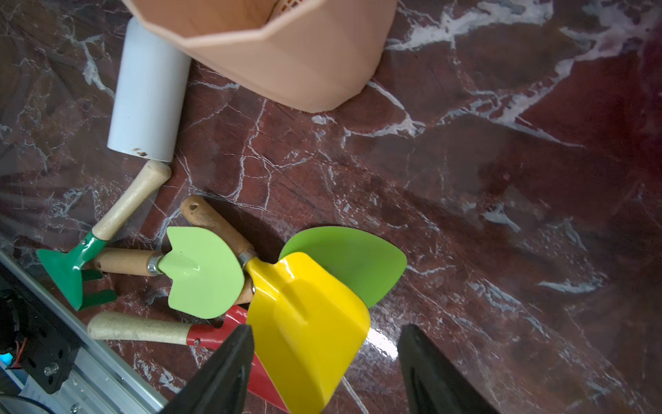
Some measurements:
Q1. How far would I have to move to get from the surface at [220, 254] to the yellow scoop near [308, 323] in a straight line, in centimeters? Tell me briefly.
A1. Best guess: 9 centimeters.

Q2. Let me know the depth of the yellow scoop near [308, 323]. I need it in centimeters. Tell me briefly.
A2. Approximately 16 centimeters.

Q3. Work out how far the surface at [329, 345] is from the camera's viewpoint. I need it in centimeters. Tell me briefly.
A3. I'd say 14 centimeters.

Q4. What's the camera depth reading for the surface at [143, 144], in centimeters? Tell me briefly.
A4. Somewhere near 20 centimeters.

